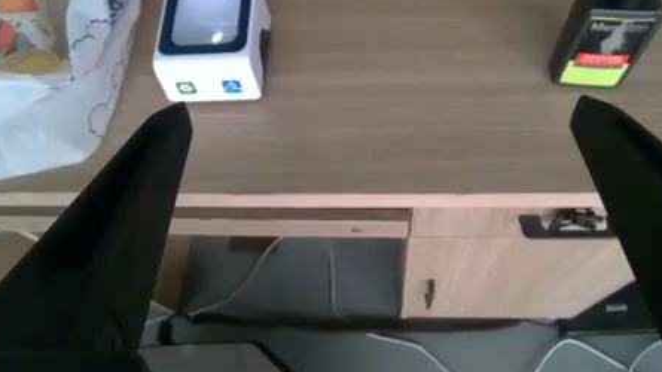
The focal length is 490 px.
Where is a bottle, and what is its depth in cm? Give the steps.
Location: (609, 24)
Edges: (574, 3), (652, 37)
Size in the image = sqrt((652 - 574)^2 + (37 - 3)^2) = 85 px
Real size ≈ 6.9 cm
Distance from the camera = focal length * real size / size in the image = 490 * 6.9 / 85 = 39.8 cm
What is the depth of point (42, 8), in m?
0.518
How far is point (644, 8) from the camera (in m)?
0.379
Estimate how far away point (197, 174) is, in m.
0.443
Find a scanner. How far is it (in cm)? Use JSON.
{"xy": [213, 36], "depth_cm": 45.3}
